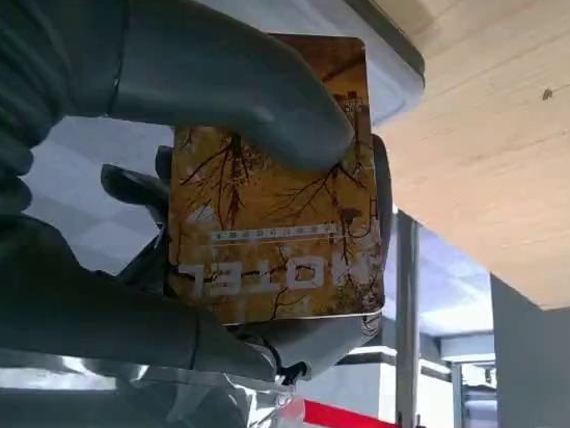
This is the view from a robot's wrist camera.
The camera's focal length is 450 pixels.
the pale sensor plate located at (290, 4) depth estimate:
149 mm
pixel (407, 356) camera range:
1285 mm
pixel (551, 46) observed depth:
175 mm
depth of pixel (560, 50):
176 mm
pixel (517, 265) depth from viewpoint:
373 mm
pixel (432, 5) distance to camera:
168 mm
